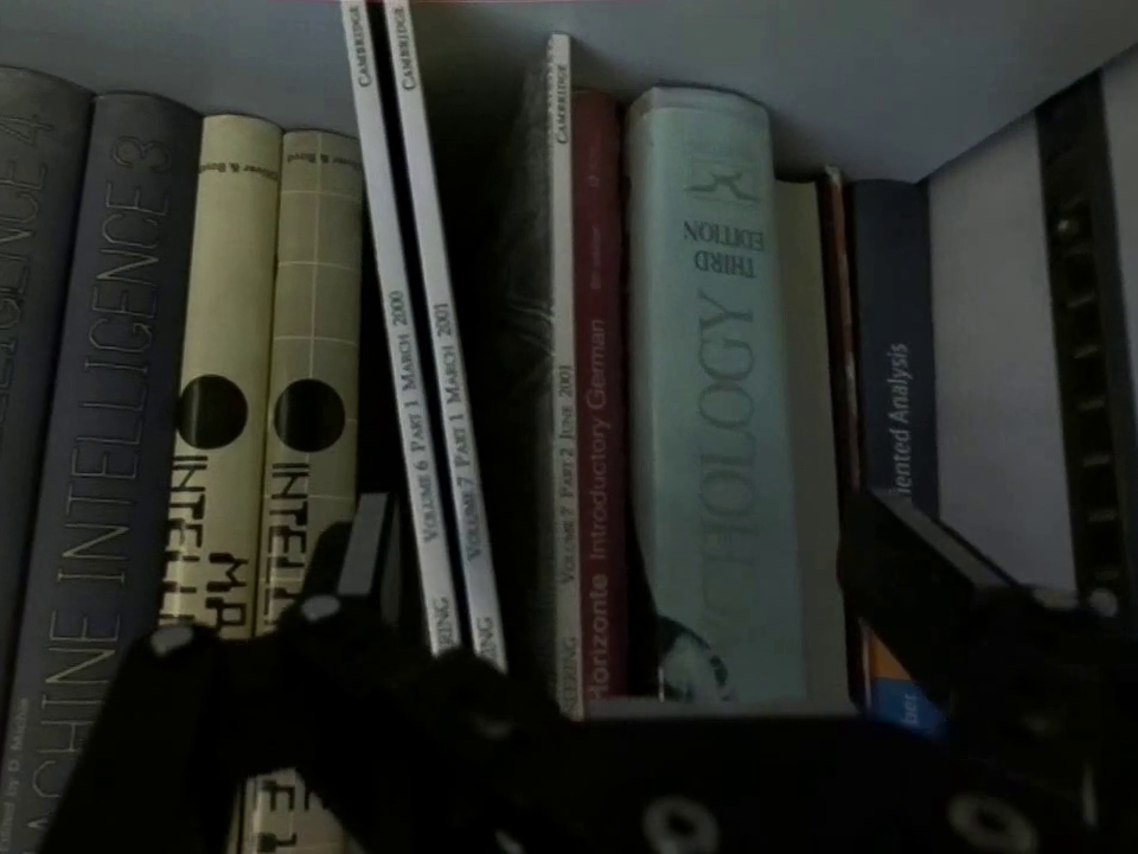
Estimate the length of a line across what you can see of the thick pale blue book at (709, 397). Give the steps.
Actual size ≈ 4.3 cm
Edges: (631, 404), (787, 391)
Size in pixels = √((787 − 631)² + (404 − 391)²) = 157 px
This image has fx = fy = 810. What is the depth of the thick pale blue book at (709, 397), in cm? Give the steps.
Distance = focal length × actual size ÷ size in pixels = 810 × 4.3 ÷ 157 = 22.2 cm
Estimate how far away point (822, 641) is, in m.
0.23
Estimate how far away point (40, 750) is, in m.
0.23
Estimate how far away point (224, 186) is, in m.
0.27
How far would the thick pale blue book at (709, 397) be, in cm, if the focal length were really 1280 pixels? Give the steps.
Distance = focal length × actual size ÷ size in pixels = 1280 × 4.3 ÷ 157 = 35.1 cm
